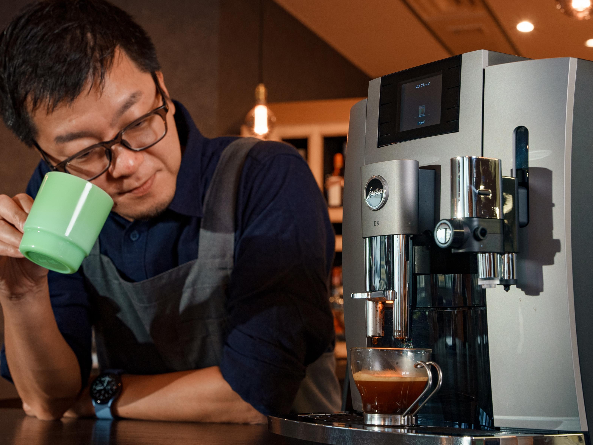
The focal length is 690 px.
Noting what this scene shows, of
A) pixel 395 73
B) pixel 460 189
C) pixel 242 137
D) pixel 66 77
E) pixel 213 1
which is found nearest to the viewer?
pixel 460 189

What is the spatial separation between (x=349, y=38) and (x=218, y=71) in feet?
4.49

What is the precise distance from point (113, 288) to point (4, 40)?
1.40ft

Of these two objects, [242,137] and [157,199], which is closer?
[157,199]

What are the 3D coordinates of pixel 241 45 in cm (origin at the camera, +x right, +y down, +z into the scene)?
(-28, -90, 348)

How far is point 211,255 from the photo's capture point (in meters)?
1.11

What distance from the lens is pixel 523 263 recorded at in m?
0.59

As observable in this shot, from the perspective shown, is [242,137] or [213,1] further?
[213,1]

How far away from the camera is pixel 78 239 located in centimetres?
74

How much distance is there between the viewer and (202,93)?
3.26 metres

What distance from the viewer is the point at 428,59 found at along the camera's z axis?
179 inches

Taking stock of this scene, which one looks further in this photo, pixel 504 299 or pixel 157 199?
pixel 157 199

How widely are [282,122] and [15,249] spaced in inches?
109

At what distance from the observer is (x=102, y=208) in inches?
30.3

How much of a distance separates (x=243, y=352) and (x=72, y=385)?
290 millimetres

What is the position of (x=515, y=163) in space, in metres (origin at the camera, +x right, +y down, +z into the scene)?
(0.20, -0.05, 0.61)

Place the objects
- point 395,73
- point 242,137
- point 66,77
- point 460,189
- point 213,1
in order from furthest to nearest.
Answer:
1. point 213,1
2. point 242,137
3. point 66,77
4. point 395,73
5. point 460,189

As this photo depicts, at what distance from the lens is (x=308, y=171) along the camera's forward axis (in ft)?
3.82

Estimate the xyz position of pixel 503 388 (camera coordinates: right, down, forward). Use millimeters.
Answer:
(184, 147, 603)

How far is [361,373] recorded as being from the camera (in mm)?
671

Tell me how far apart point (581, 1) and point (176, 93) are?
1822 millimetres

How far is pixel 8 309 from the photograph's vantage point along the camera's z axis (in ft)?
3.28

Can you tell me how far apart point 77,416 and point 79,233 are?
440 mm
